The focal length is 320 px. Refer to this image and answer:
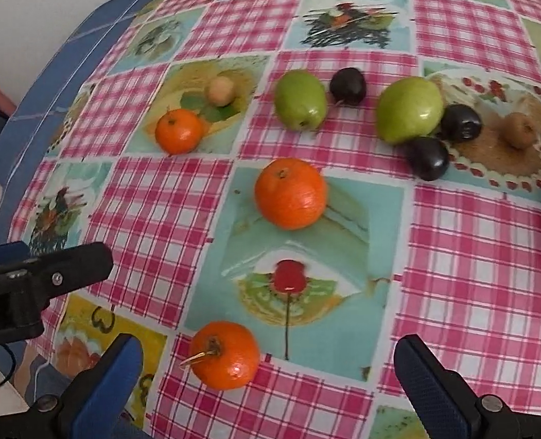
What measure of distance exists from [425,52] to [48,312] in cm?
39.2

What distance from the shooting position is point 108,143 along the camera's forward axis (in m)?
0.277

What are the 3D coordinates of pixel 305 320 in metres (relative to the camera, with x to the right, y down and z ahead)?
(0.019, 0.054, 0.161)

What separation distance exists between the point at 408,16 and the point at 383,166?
7.22 inches

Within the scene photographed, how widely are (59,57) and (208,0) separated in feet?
1.235

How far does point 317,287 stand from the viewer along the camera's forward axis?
16.7 centimetres

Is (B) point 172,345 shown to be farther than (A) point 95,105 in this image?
No

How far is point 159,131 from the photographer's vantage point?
0.716 ft

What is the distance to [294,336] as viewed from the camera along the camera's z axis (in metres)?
0.160

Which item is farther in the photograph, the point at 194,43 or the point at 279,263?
the point at 194,43

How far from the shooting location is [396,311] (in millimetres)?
149

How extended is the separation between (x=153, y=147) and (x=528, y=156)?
0.950ft

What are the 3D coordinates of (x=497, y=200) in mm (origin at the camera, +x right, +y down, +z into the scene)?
(137, -15, 155)

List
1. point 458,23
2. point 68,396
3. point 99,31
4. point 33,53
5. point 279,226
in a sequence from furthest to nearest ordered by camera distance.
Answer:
point 33,53 > point 99,31 > point 458,23 > point 279,226 > point 68,396

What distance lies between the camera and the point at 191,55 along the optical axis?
0.293m

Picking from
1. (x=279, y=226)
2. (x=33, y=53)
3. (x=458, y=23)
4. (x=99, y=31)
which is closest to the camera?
(x=279, y=226)

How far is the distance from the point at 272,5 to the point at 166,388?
0.372 metres

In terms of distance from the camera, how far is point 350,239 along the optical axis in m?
0.173

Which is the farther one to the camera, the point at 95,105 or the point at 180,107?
the point at 95,105

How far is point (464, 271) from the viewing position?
147 mm

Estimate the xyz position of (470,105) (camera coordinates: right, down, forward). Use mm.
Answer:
(143, -86, 184)

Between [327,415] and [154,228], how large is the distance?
0.166 meters

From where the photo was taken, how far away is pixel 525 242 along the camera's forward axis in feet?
0.460
